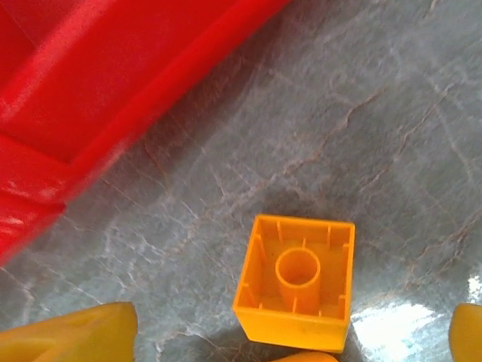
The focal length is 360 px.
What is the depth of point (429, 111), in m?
0.109
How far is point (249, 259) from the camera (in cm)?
10.4
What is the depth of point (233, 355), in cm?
13.3
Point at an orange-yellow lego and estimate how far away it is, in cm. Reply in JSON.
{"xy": [294, 288], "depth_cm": 10.0}
